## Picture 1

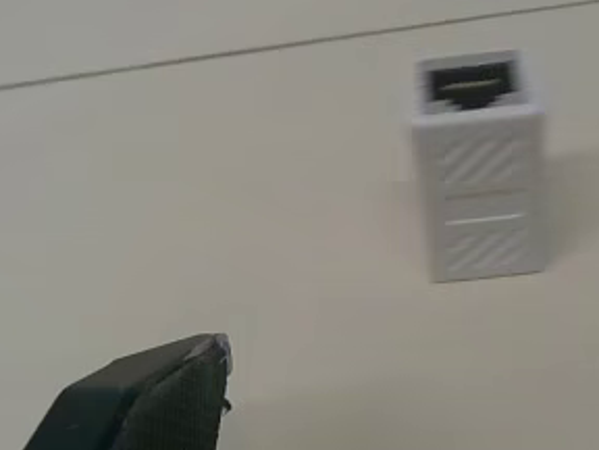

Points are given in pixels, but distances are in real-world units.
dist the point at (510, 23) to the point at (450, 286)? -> 8 cm.
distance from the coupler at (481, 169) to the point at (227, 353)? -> 5 cm.
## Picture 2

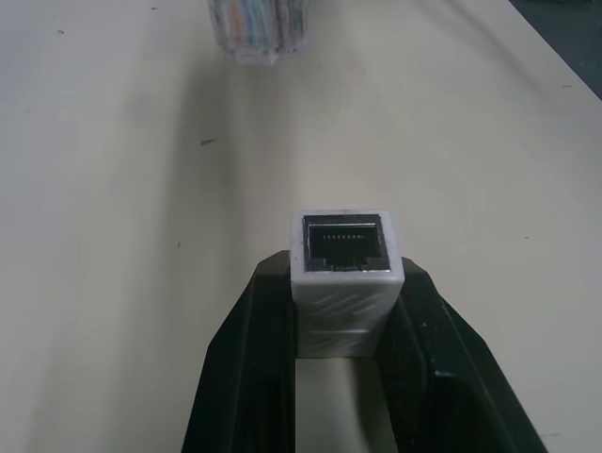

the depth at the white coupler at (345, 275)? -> 7 cm.
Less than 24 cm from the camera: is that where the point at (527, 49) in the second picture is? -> Yes.
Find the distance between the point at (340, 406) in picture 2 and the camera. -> 8 cm.
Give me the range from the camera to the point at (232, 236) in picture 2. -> 12 cm.
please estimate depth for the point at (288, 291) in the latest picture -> 7 cm.
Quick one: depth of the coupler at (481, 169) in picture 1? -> 12 cm.
